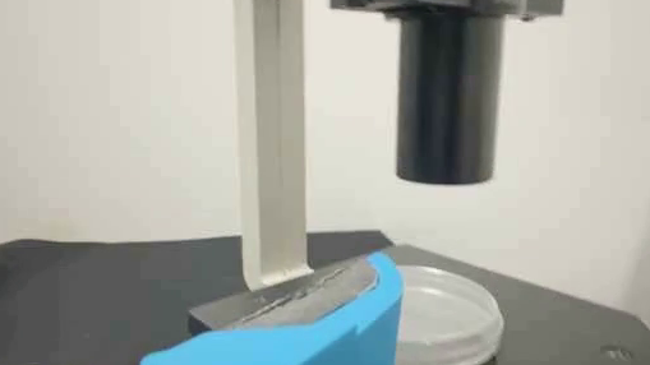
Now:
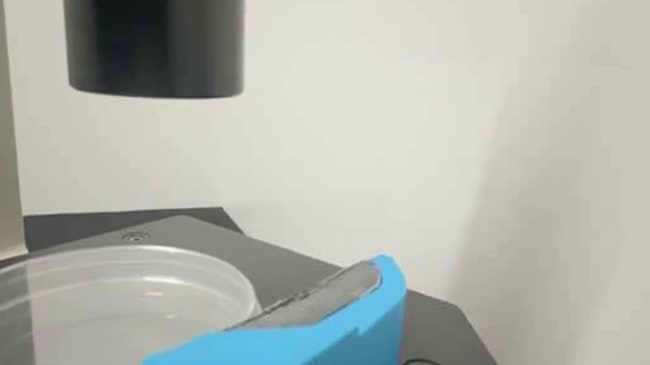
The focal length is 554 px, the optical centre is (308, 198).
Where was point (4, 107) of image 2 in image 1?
[302, 175]
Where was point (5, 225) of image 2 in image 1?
[295, 251]
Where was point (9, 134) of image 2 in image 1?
[303, 192]
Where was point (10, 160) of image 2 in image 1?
[302, 209]
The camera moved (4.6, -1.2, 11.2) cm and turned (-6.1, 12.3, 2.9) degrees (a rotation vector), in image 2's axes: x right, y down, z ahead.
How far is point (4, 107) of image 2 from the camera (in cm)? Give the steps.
In image 1: (302, 175)
Lens distortion: small
With the camera's turn undone = (302, 175) rotated by (6.1, -12.3, -2.9) degrees = (177, 117)
Parallax in x = 177 − 4 = 173 px
Pixels from centre = 177 − 308 = -131 px
Depth = (focal length × move right − pixels from centre × move ahead) / parallax = (554 × 4.6 − (-131) × 11.2) / 173 = (2548.4 − (-1467.2)) / 173 = 4015.6 / 173 = 23.2 cm
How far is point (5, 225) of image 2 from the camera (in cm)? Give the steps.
In image 1: (295, 251)
Lens distortion: small
With the camera's turn undone = (295, 251) rotated by (6.1, -12.3, -2.9) degrees = (175, 196)
Parallax in x = 175 − 5 = 170 px
Pixels from centre = 175 − 308 = -133 px
Depth = (focal length × move right − pixels from centre × move ahead) / parallax = (554 × 4.6 − (-133) × 11.2) / 170 = (2548.4 − (-1489.6)) / 170 = 4038 / 170 = 23.8 cm
